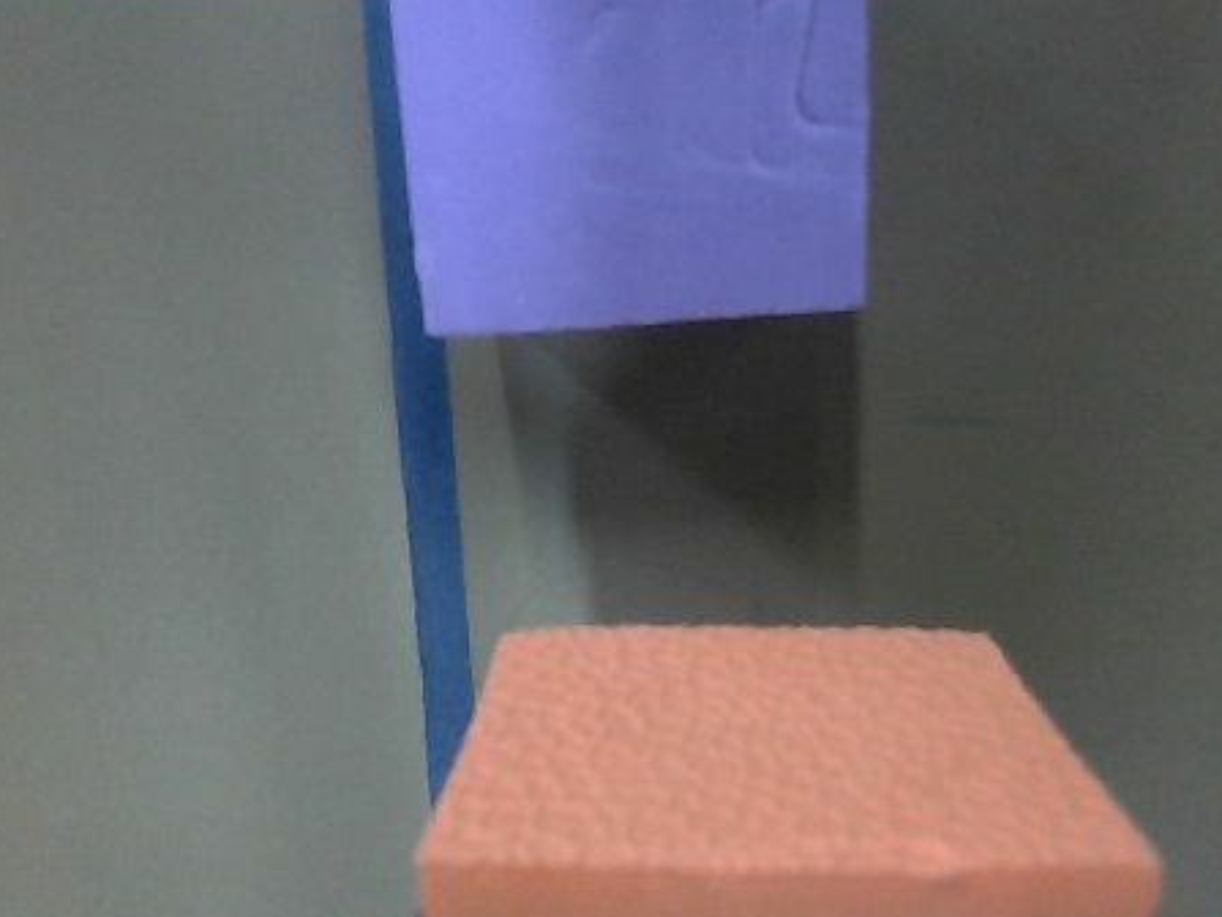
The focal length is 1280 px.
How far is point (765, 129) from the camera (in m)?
0.158
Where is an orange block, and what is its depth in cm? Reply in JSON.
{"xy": [786, 910], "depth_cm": 10.1}
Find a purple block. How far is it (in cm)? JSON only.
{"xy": [634, 64], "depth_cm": 15.6}
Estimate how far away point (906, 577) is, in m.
0.236
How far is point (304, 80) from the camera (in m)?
0.217
